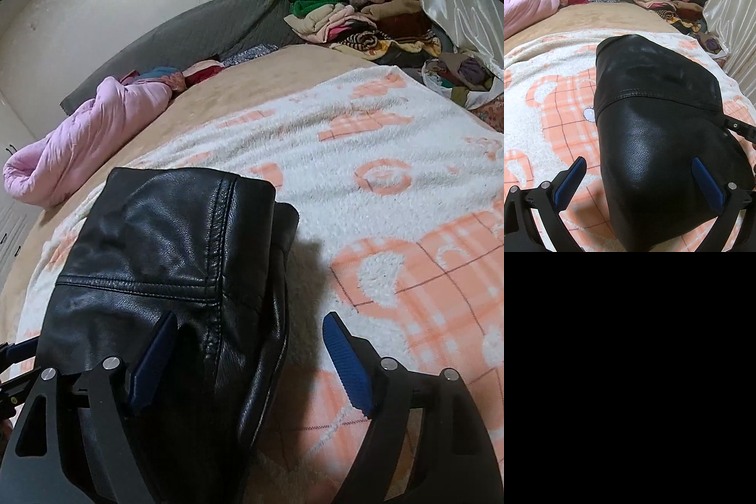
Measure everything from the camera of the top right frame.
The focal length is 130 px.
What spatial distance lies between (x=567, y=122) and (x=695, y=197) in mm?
206

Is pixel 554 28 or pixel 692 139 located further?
pixel 554 28

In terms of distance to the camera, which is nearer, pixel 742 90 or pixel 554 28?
pixel 554 28

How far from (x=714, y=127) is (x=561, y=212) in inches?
9.18

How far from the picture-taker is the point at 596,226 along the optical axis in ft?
0.425

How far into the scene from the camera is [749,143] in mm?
254

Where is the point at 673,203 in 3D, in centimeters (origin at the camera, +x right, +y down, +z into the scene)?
(3.5, 6.4, 8.9)

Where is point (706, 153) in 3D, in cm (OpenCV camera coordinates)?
(7.7, 2.9, 11.4)

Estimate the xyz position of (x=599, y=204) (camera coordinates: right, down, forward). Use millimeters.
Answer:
(-42, 105, 147)

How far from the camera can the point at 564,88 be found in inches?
9.13

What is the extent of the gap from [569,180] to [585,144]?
11.0 centimetres

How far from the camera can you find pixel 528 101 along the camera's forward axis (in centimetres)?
19.9

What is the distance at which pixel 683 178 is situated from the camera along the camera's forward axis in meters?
0.097

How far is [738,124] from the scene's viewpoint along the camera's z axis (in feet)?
0.458

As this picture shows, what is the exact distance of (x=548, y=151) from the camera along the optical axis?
167 mm

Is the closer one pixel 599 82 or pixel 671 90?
pixel 671 90

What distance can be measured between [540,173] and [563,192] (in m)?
0.122

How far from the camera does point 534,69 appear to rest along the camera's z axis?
0.741 feet

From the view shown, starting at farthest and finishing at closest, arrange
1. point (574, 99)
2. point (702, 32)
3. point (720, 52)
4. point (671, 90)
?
point (702, 32) > point (720, 52) > point (574, 99) > point (671, 90)

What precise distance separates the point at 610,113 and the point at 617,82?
3.7cm

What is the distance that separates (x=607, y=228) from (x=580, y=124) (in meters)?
0.163

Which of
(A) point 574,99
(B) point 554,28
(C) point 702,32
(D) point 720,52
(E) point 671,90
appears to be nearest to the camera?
(E) point 671,90

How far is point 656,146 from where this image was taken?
106 mm
